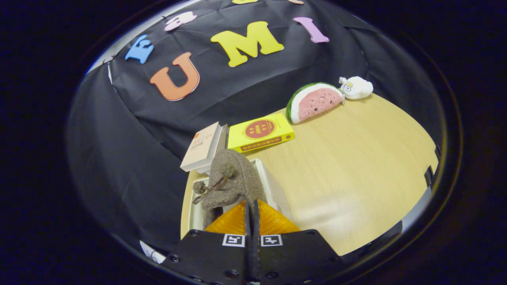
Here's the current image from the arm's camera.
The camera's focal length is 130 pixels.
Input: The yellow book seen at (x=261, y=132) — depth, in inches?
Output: 20
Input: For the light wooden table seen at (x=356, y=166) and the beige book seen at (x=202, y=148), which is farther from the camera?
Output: beige book
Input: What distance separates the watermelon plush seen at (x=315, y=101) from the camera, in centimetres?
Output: 47
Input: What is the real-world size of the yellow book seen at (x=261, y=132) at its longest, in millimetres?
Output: 267
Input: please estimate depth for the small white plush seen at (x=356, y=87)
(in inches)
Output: 17
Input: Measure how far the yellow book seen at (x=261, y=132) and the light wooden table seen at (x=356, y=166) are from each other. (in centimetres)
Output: 38
